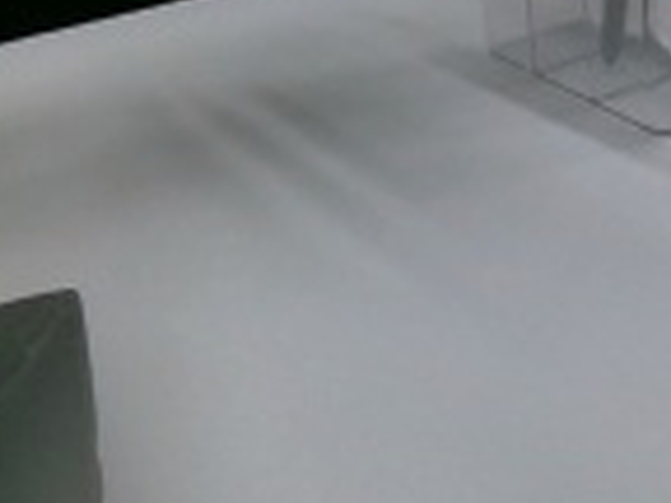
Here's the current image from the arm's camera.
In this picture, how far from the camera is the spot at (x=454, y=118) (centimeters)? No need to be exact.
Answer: 40 centimeters
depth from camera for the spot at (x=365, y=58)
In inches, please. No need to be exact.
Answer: 19 inches
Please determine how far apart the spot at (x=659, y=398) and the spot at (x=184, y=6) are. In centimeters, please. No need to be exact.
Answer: 46 centimeters
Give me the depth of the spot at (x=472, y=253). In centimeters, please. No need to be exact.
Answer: 31 centimeters
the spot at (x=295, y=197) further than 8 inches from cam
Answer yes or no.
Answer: Yes
